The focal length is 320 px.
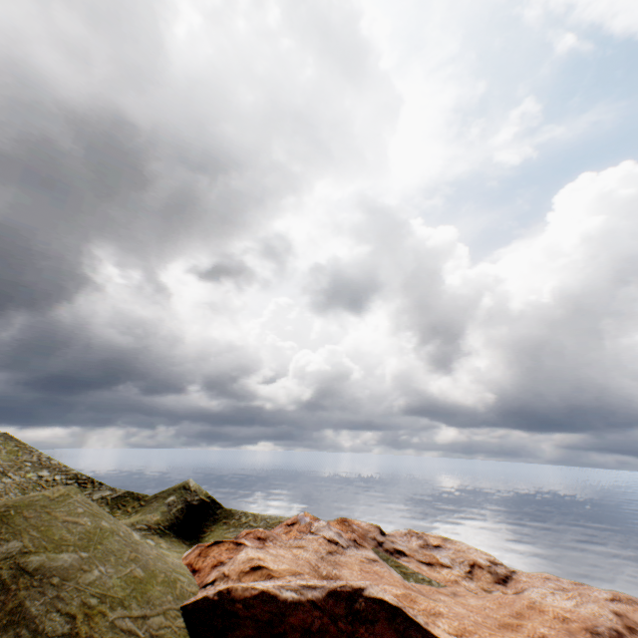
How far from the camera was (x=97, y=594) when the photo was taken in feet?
46.1

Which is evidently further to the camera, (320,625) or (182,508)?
(182,508)

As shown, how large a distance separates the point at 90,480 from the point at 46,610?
34119mm

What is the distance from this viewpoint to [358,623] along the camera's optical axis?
16.2 m

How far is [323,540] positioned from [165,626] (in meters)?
14.2

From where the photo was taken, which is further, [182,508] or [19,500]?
[182,508]

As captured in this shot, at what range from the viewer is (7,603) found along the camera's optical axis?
12062 millimetres

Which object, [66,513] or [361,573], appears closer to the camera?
[66,513]

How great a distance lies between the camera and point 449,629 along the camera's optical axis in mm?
18125

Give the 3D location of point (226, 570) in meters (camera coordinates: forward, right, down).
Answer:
(18.83, -5.44, 14.86)

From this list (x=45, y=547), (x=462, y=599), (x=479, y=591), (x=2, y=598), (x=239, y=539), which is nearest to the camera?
(x=2, y=598)

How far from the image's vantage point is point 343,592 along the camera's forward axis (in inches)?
672

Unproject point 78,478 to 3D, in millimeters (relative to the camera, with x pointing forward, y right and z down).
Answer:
(40062, -30235, 19969)

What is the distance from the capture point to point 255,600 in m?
16.5

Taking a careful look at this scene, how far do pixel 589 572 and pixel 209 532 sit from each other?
7882cm

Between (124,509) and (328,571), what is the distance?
26.3 metres

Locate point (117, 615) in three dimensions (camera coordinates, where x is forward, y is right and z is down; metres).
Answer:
(13.83, -8.75, 12.86)

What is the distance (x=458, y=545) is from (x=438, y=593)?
1535 centimetres

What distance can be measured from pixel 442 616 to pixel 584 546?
9259cm

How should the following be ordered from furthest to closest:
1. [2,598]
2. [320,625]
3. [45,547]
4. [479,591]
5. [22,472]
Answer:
[22,472], [479,591], [320,625], [45,547], [2,598]

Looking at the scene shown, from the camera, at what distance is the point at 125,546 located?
17438mm

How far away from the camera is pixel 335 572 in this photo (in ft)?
74.8

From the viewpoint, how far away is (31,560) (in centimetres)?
1380
